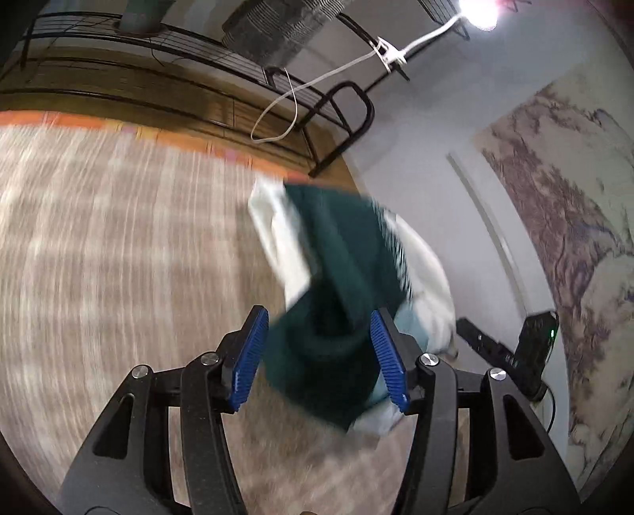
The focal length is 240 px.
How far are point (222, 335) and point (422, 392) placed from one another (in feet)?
0.416

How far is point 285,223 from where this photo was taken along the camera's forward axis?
0.181 metres

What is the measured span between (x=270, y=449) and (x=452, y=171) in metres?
1.020

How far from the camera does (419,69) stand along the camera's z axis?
92.7cm

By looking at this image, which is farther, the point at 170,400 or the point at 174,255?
the point at 174,255

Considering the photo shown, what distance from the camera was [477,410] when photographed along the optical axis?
0.054 metres

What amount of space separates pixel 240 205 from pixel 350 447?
0.240m

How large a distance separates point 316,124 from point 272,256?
1.257 meters

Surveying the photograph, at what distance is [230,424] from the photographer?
4.61 inches

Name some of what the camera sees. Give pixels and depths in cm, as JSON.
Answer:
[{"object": "beige checked rug", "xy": [119, 246], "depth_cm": 11.8}]

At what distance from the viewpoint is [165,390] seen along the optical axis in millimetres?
61

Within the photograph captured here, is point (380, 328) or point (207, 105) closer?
point (380, 328)

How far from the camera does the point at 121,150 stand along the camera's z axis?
0.457ft

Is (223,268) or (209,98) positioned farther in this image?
(209,98)

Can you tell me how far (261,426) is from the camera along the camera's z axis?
0.129m

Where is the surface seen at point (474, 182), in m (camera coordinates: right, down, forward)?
(0.598, -0.263, 0.762)

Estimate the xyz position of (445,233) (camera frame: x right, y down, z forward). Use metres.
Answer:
(0.497, -0.068, 0.851)

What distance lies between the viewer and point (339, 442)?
15.8cm
